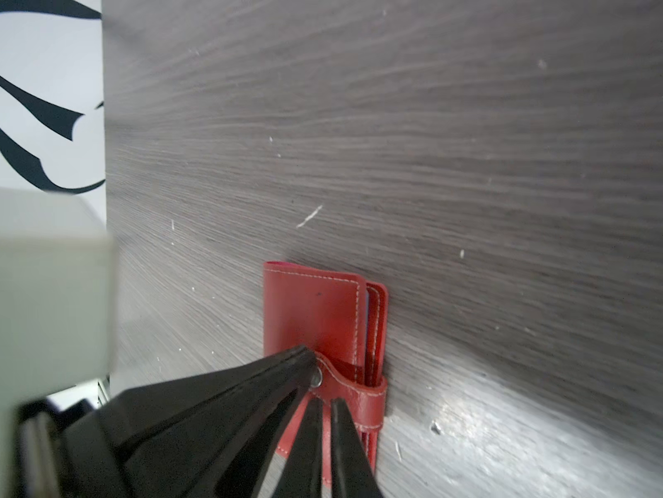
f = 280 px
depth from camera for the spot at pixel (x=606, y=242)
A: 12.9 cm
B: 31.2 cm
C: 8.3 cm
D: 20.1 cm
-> C
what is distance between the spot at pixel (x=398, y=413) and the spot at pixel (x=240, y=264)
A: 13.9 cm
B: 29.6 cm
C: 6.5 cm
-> A
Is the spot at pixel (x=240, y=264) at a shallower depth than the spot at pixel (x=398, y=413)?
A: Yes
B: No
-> B
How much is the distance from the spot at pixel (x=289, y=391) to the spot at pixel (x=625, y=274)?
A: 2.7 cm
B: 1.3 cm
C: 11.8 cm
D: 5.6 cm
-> C
